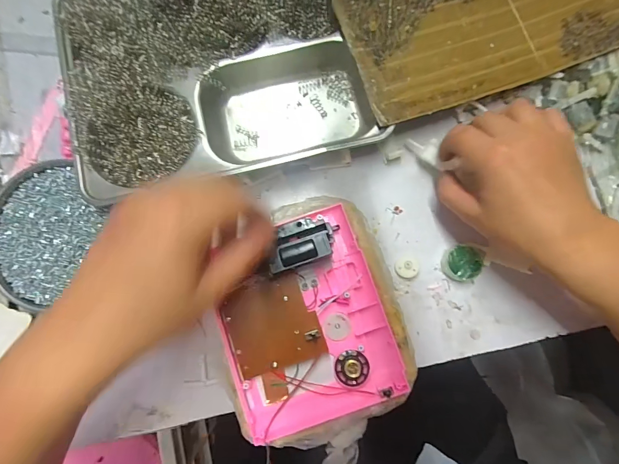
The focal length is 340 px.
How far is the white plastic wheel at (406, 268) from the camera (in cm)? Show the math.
Edges: (394, 268), (419, 268)
Actual size ~ 2.4 cm
Size in pixels = 419 - 394 = 25 px
Distance = focal length * actual size / size in pixels = 340 * 2.4 / 25 = 32.6 cm
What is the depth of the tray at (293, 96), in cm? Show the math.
Edges: (203, 169), (394, 127)
Actual size ~ 18.8 cm
Size in pixels = sqrt((394 - 203)**2 + (169 - 127)**2) = 196 px
Distance = focal length * actual size / size in pixels = 340 * 18.8 / 196 = 32.6 cm
